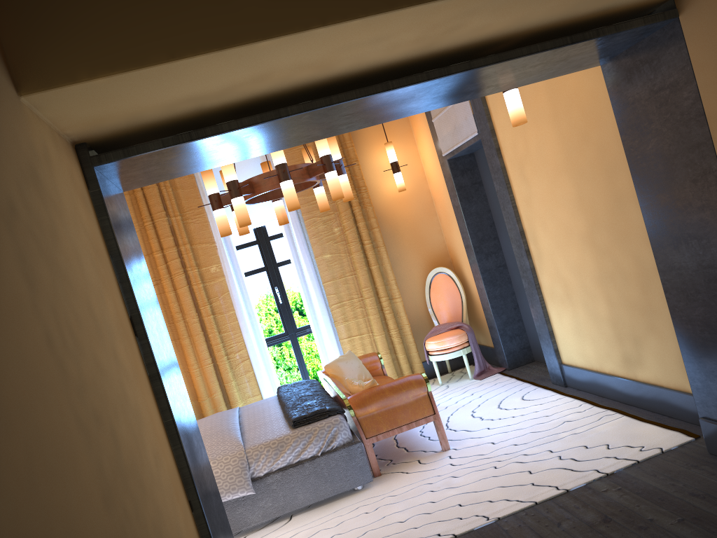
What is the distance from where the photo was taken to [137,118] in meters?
2.09

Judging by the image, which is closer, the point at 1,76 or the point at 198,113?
the point at 1,76

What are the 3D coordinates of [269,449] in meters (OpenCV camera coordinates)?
(-0.58, 1.10, 4.08)

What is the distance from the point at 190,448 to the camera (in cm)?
236

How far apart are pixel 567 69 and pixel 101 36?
7.26ft

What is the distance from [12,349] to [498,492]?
3.05 m

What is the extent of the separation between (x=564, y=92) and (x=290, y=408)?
286 centimetres

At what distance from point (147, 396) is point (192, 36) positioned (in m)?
1.15

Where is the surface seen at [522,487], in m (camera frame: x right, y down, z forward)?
(0.93, 1.16, 3.52)

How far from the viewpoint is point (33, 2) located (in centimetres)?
163

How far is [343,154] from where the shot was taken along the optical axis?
21.2 ft

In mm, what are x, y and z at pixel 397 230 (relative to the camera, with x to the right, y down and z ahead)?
(424, -567, 6775)

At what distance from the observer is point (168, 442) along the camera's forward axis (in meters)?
2.19

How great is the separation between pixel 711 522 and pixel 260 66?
8.56 ft

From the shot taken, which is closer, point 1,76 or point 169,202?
point 1,76

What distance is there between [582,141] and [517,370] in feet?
9.10

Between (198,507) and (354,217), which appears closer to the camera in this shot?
(198,507)

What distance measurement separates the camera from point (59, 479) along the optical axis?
1.09m

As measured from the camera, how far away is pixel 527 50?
2494 millimetres

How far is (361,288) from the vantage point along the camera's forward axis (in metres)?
6.50

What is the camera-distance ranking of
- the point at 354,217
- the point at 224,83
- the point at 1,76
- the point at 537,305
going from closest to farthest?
the point at 1,76
the point at 224,83
the point at 537,305
the point at 354,217

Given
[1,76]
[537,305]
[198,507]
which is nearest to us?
[1,76]

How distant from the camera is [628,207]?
12.1 ft
